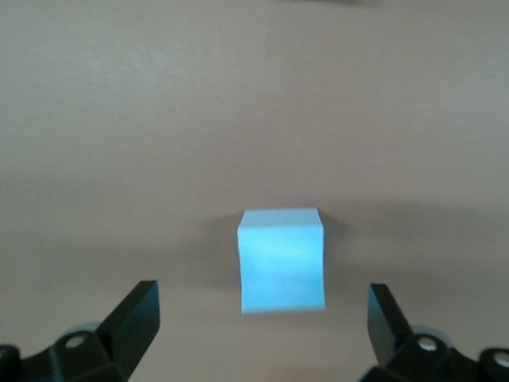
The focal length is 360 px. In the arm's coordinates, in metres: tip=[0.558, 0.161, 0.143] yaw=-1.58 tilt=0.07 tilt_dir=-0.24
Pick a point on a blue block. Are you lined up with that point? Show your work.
Blue block: pixel (281, 260)
Spot straight below the gripper: (272, 240)
Gap right in the image ~ 0.007 m
Gap up in the image ~ -0.015 m
Image right, in the arm's axes = (cos(yaw), sin(yaw)) = (cos(-1.58), sin(-1.58)) = (-0.009, -1.000)
Image up, in the arm's axes = (-sin(yaw), cos(yaw)) = (1.000, -0.009)
Move = gap right * image right + gap up * image up = 0.007 * (-0.009, -1.000) + (-0.015) * (1.000, -0.009) = (-0.015, -0.007) m
New position = tip + move = (0.558, 0.161) + (-0.015, -0.007) = (0.543, 0.154) m
Distance to move = sqrt((-0.015)**2 + (-0.007)**2) = 0.017 m
Lined up (within 0.02 m)? 0.017 < 0.02, so yes
